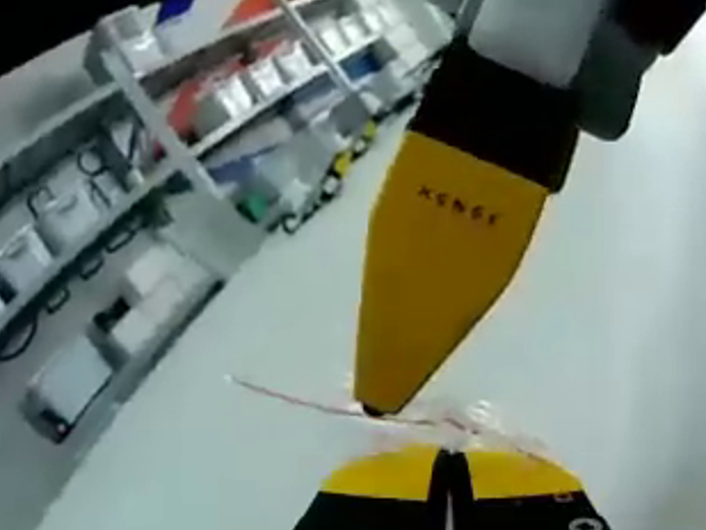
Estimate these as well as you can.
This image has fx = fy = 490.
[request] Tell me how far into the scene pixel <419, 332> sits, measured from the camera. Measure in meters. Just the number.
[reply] 0.094
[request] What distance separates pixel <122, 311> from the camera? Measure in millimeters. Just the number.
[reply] 2412
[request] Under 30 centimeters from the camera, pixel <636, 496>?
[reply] yep
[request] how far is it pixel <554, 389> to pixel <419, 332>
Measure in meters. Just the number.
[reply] 0.139
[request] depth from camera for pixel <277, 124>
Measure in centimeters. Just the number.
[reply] 345.2
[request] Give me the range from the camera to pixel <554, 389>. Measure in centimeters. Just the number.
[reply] 20.1
